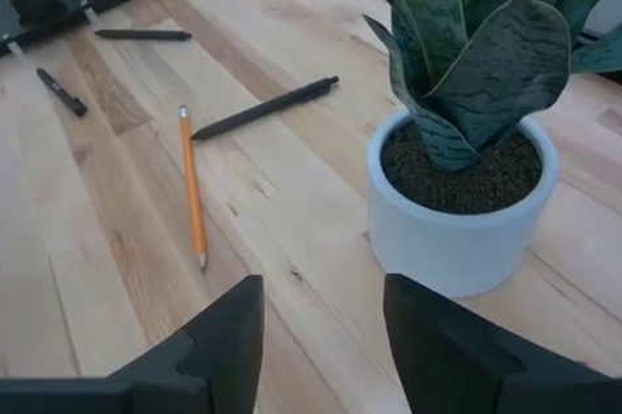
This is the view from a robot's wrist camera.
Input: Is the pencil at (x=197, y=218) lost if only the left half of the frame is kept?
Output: No.
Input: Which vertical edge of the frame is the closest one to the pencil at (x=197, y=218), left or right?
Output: Left.
